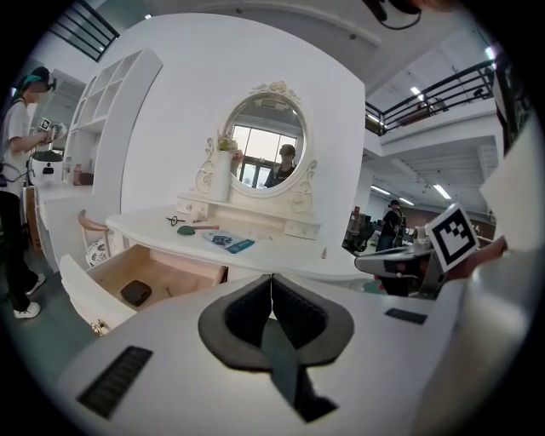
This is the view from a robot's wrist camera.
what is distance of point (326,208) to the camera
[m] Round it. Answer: 0.74m.
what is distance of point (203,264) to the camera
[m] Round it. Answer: 0.37m.
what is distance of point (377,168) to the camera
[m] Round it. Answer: 3.19m.
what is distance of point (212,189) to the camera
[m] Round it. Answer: 0.57m.
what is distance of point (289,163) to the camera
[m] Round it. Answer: 0.70m.
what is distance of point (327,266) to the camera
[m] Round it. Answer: 0.37m.
